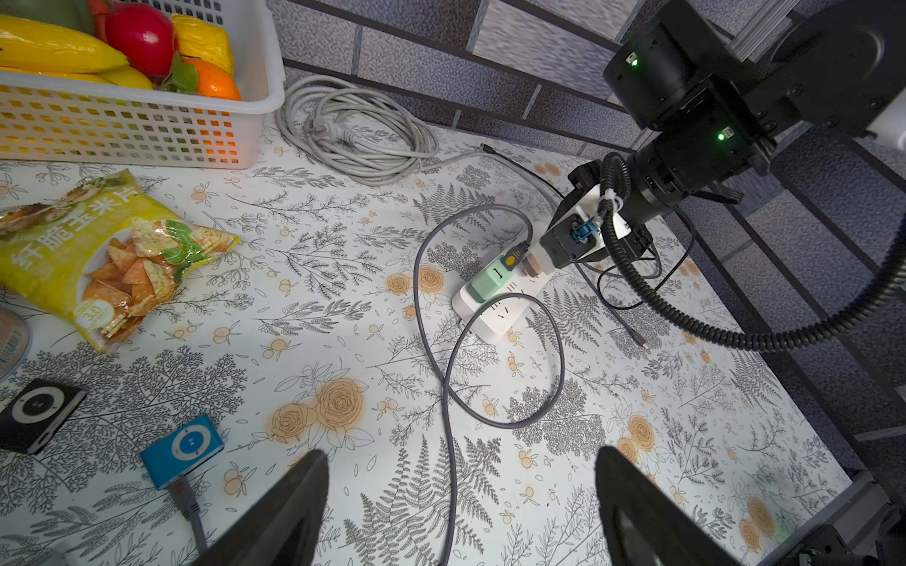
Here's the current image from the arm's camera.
Input: What advance is still needed to bring the fingertips level with the single white power strip located at (496, 319), in inches? Roughly is fine. Format: JSON
Output: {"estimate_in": 10}
Input: Give me the side offset to the single white power strip located at (496, 319), measured from the fingertips. Use inches. Roughly is fine. Format: JSON Use signs: + is right.
Output: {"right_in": 2}
Input: How far is the blue music player located at (182, 449) from where the picture was taken, in inches? Roughly is fine. Format: JSON
Output: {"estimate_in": 9}
Input: Estimate how far the blue music player located at (182, 449) sits to the left or right of the gripper tips. Use inches. Roughly is fine. Format: JSON Positive means right.
Output: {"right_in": -8}
